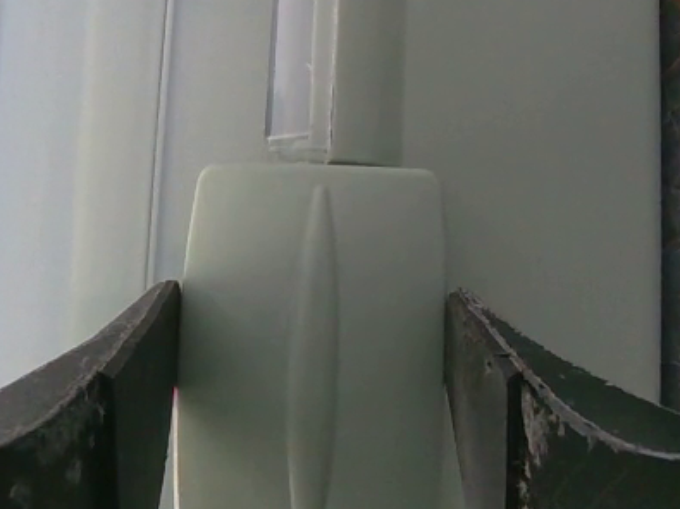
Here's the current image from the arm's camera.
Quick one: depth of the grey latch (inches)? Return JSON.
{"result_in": 5.7}
